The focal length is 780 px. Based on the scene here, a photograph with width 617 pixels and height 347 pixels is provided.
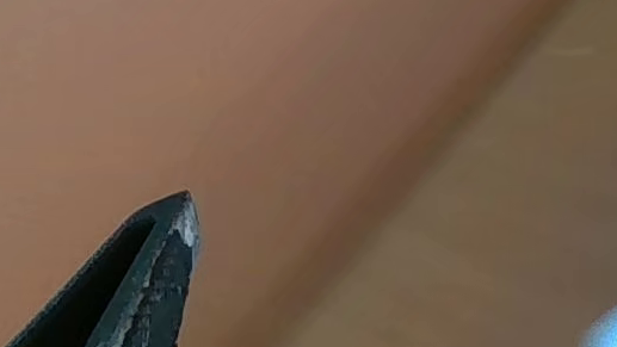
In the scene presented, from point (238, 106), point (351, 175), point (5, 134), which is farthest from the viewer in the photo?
point (351, 175)

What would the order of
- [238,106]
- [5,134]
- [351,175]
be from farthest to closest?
[351,175] > [238,106] > [5,134]

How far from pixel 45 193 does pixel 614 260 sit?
0.870 m

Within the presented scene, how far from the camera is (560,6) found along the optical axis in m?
1.705

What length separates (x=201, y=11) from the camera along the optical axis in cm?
98.4

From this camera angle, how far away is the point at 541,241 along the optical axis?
4.270ft

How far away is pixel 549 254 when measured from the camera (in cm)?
127.7

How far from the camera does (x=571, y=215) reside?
1.320 meters

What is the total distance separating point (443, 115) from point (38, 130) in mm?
833

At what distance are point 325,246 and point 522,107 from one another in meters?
0.514

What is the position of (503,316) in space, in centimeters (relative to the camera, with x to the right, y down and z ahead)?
(32.0, 23.3, 121.7)

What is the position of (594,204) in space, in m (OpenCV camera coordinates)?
(0.511, 0.054, 1.321)

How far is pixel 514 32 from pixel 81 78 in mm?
1010

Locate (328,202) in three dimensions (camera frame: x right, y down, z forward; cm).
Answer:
(4.0, 5.0, 130.4)

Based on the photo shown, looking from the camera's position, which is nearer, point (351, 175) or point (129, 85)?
point (129, 85)

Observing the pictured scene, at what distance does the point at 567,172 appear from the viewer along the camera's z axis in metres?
1.389

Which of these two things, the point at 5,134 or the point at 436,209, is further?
the point at 436,209

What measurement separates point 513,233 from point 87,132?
0.746 metres

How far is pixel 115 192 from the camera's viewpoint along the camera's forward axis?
3.186 feet

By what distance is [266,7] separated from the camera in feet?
3.487

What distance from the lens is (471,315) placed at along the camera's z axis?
123.7 centimetres

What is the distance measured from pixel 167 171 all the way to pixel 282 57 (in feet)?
0.760
